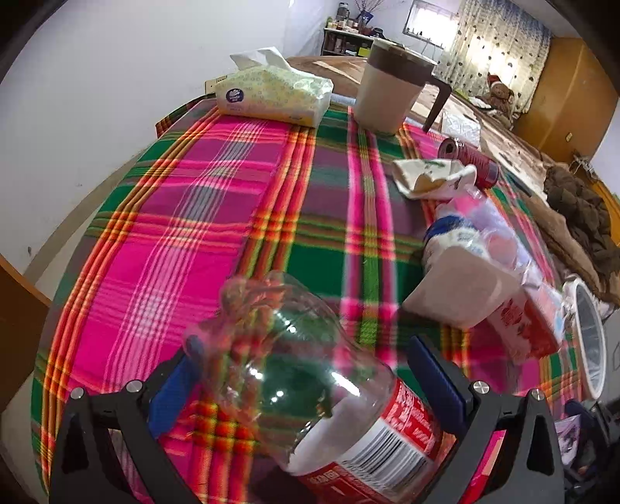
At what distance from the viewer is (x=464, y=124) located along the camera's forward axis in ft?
1.156

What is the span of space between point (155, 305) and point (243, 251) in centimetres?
6.6

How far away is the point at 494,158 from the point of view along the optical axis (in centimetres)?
56.0

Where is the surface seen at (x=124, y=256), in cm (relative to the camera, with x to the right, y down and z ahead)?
(-12.8, -0.9, 13.2)

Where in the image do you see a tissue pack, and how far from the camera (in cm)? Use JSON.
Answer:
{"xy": [271, 95], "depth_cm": 22.1}

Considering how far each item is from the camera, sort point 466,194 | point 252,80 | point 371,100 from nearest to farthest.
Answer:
point 466,194, point 252,80, point 371,100

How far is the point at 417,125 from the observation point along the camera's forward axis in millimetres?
327

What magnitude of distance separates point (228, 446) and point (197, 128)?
0.306 metres

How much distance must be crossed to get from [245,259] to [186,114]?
0.883ft

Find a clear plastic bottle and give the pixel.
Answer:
(310, 388)

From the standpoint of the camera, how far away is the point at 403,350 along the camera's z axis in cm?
13.2

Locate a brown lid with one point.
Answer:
[402,63]

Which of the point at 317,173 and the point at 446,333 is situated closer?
the point at 446,333

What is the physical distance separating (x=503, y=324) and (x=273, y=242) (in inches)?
7.27

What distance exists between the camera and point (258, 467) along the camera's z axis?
8.6 cm

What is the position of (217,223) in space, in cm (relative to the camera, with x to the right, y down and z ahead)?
(-6.2, -3.2, 15.8)

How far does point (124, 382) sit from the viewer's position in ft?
0.305

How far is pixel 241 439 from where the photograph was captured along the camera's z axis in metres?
0.093

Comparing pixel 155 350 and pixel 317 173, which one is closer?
pixel 155 350

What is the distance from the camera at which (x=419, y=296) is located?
0.135 meters
